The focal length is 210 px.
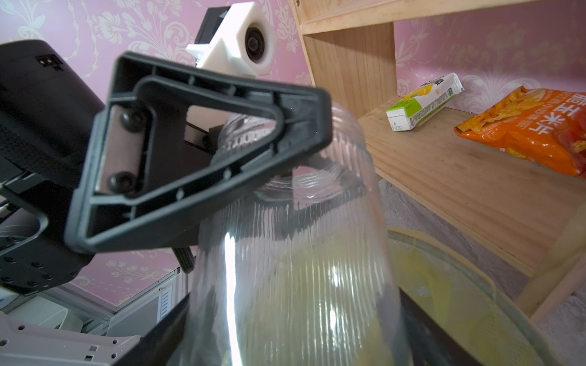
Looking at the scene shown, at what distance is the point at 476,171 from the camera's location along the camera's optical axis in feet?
0.932

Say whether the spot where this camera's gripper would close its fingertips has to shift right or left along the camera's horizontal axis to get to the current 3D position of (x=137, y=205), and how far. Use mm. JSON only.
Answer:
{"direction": "left", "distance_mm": 47}

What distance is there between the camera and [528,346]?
127 mm

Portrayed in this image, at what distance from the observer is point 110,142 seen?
6.7 cm

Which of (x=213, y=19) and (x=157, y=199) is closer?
(x=157, y=199)

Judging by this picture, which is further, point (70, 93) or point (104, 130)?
point (70, 93)

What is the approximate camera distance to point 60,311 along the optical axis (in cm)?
59.4

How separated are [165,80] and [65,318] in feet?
2.894

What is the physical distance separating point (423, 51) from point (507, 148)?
310 millimetres

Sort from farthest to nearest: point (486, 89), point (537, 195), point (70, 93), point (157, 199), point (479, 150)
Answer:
point (486, 89) → point (479, 150) → point (537, 195) → point (70, 93) → point (157, 199)

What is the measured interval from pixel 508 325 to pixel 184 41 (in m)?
0.609

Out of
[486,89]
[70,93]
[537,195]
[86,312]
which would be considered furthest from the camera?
[86,312]

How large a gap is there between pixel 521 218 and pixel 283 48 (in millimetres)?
537

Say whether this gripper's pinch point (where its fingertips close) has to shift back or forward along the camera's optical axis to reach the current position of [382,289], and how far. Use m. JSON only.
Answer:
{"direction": "back", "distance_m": 0.026}

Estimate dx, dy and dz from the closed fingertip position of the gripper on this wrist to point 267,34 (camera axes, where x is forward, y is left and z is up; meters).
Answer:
(0.048, 0.018, 0.145)

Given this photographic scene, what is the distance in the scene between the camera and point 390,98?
0.503m

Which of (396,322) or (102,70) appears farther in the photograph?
(102,70)

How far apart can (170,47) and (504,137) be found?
1.973 feet

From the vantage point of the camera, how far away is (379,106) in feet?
1.644

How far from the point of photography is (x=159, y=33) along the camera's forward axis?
420 millimetres

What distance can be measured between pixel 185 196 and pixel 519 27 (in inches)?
20.42

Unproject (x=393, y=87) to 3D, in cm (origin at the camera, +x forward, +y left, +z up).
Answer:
(49.4, -24.1, 20.5)

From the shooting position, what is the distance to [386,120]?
0.449 metres

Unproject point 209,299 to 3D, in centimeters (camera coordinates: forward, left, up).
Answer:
(6.7, 2.8, -3.7)

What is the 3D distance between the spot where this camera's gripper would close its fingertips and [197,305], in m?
0.043

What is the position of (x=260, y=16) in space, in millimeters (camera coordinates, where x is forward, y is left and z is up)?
(134, 22, 99)

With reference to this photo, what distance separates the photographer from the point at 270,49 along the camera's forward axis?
0.486 ft
